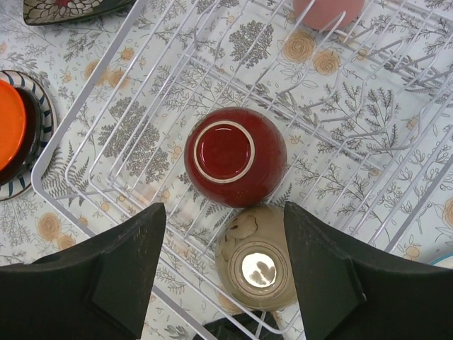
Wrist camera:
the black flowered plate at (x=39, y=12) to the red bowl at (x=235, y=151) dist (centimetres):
40.0
